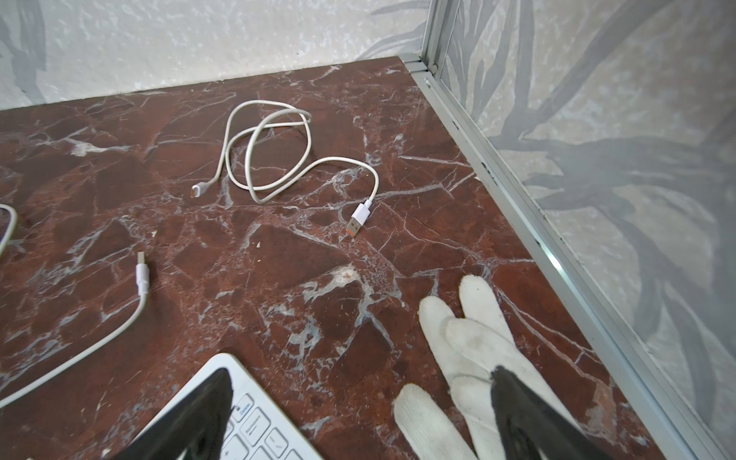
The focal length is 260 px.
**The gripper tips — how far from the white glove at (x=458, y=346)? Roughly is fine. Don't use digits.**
Twelve centimetres

